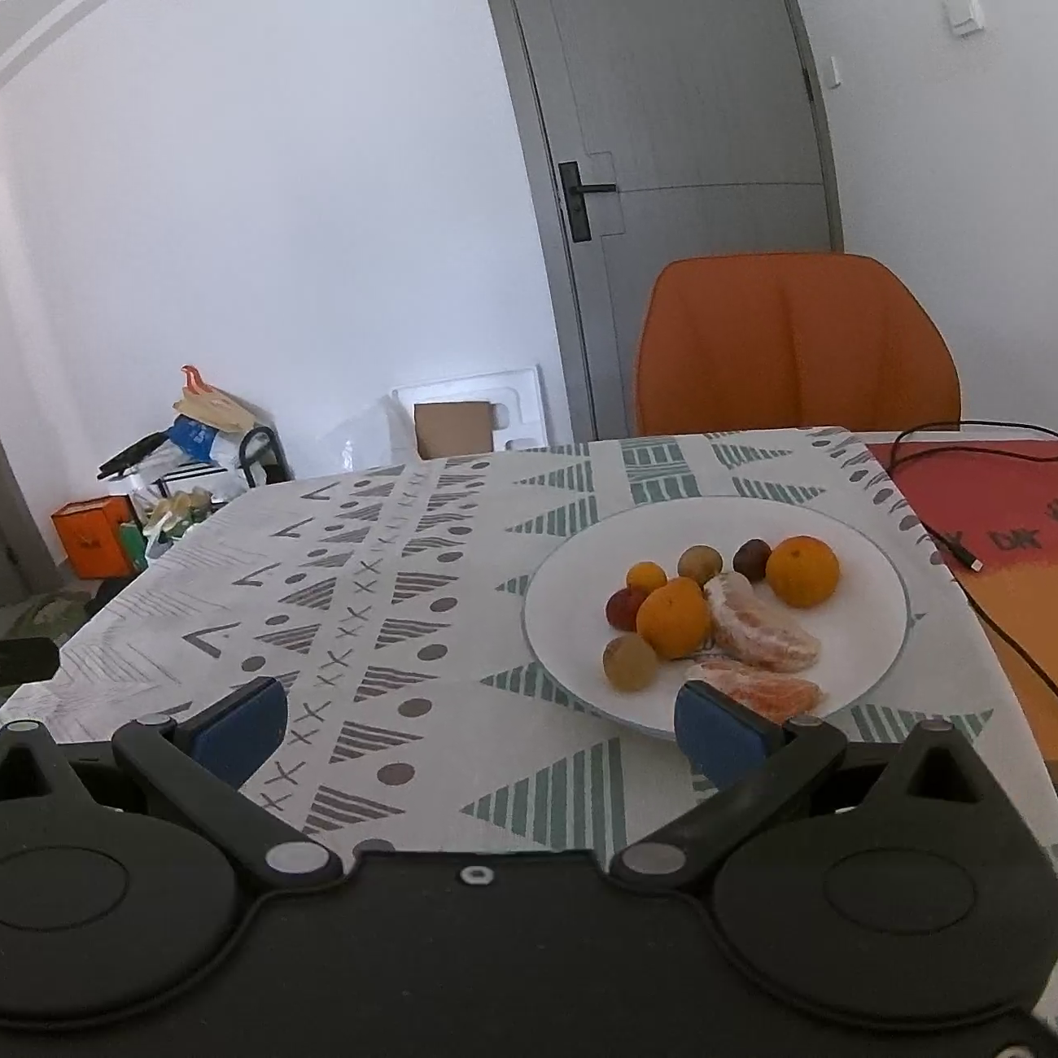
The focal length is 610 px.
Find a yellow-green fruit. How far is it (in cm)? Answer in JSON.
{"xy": [629, 659], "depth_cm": 28.0}
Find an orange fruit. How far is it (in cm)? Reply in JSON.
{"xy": [801, 567], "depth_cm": 29.5}
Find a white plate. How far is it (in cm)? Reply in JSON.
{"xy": [864, 622], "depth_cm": 26.1}
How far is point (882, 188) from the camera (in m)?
1.016
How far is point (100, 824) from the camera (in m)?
0.054
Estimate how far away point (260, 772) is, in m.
0.290
